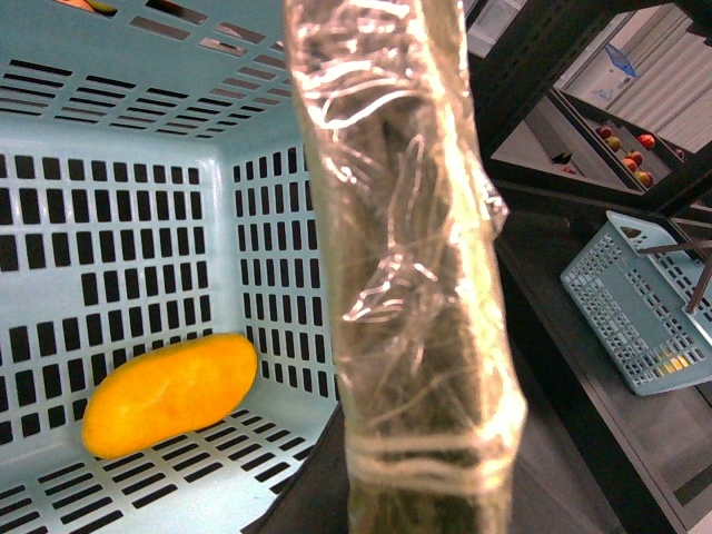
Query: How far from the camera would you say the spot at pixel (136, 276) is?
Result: 308 millimetres
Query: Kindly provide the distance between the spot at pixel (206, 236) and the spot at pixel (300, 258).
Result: 96 millimetres
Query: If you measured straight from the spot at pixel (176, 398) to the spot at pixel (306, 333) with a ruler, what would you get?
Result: 92 millimetres
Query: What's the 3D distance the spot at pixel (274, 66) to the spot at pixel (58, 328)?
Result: 209 millimetres
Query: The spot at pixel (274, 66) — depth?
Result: 228 millimetres
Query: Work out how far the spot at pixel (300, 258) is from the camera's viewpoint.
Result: 299 millimetres
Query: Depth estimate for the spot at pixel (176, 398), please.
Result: 279 millimetres
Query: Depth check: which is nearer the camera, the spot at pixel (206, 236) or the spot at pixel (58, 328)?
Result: the spot at pixel (58, 328)
